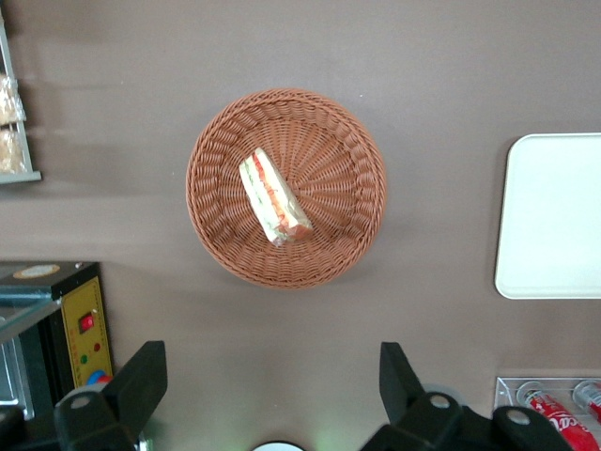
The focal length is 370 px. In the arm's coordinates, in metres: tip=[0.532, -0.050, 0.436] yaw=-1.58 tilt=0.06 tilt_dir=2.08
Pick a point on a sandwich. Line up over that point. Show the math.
Sandwich: pixel (273, 197)
Going straight down, the gripper lands at: (305, 221)
Gap right in the image: about -0.041 m
Gap up in the image: about 0.032 m
Image right, in the arm's axes = (cos(yaw), sin(yaw)) = (cos(-1.58), sin(-1.58)) = (-0.009, -1.000)
Image up, in the arm's axes = (-sin(yaw), cos(yaw)) = (1.000, -0.009)
Move = gap right * image right + gap up * image up = -0.041 * (-0.009, -1.000) + 0.032 * (1.000, -0.009) = (0.032, 0.041) m
Goal = tip + move = (0.532, -0.050) + (0.032, 0.041) = (0.564, -0.009) m
Distance to move = sqrt(0.032^2 + 0.041^2) = 0.052 m
Lined up to begin with (within 0.02 m)? 0.052 >= 0.02, so no
